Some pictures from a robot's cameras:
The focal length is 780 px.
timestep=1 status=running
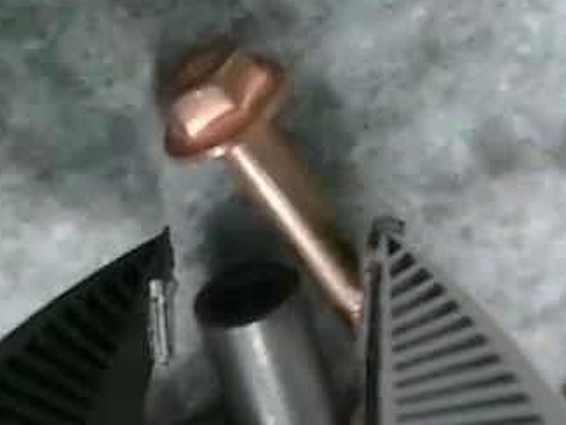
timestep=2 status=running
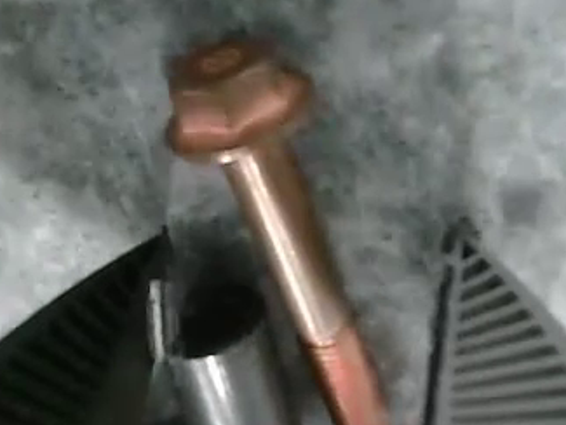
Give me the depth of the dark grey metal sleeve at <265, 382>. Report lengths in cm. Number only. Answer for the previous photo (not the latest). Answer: 12.1
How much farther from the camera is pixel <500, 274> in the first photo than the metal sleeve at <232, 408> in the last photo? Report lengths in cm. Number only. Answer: 2.7
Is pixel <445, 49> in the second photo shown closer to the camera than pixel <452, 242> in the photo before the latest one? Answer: yes
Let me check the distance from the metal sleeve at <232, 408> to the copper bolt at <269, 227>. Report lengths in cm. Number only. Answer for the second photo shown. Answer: 2.7
